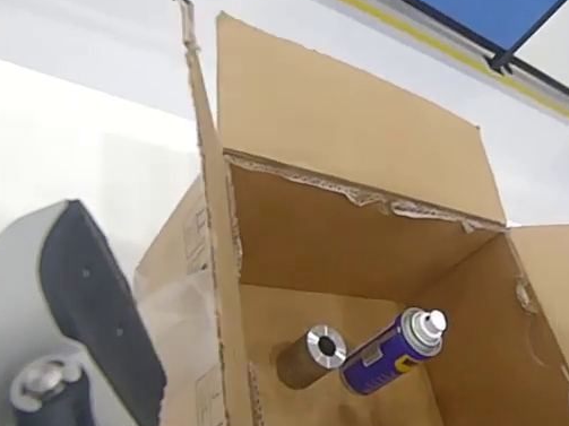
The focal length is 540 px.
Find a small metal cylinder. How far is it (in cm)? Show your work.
Location: (317, 353)
Endpoints: (278, 374), (343, 337)
Size in pixels = sqrt((343 - 278)**2 + (374 - 337)**2) = 75 px
Actual size ~ 6.3 cm
Distance from the camera = focal length * actual size / size in pixels = 540 * 6.3 / 75 = 45.4 cm
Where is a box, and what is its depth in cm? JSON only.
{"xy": [342, 199], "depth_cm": 41.7}
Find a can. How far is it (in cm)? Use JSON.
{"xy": [412, 340], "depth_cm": 43.6}
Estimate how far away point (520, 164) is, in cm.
268.1
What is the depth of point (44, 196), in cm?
43.0
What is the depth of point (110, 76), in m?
1.398
